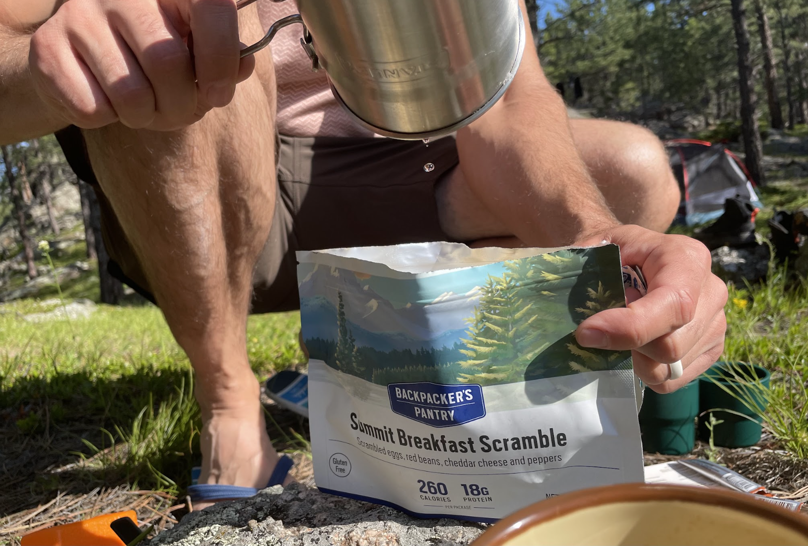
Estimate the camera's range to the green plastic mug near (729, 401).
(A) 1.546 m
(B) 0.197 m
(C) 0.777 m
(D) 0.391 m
(C) 0.777 m
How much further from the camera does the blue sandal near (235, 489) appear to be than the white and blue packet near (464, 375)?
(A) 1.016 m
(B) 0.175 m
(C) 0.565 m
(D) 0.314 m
(B) 0.175 m
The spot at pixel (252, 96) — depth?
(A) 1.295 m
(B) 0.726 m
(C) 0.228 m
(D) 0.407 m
(B) 0.726 m
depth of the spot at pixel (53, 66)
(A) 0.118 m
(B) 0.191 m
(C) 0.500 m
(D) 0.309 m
(C) 0.500 m
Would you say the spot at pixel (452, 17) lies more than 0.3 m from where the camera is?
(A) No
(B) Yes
(B) Yes
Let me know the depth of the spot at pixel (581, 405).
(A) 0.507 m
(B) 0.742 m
(A) 0.507 m
